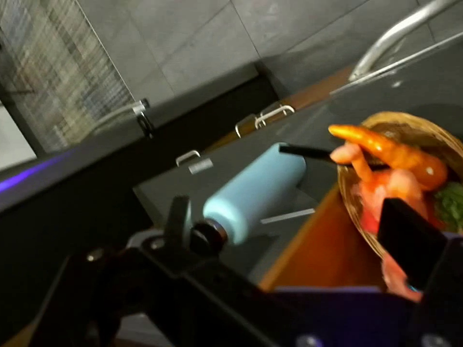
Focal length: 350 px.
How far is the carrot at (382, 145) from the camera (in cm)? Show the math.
True size ≈ 12.5 cm
Endpoints: (349, 125), (444, 182)
Size in the image = sqrt((444 - 349)^2 + (182 - 125)^2) = 111 px
Depth = focal length * true size / size in the image = 350 * 12.5 / 111 = 39.4 cm
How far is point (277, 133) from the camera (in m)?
0.599
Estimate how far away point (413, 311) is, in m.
0.084
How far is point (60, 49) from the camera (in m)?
2.464
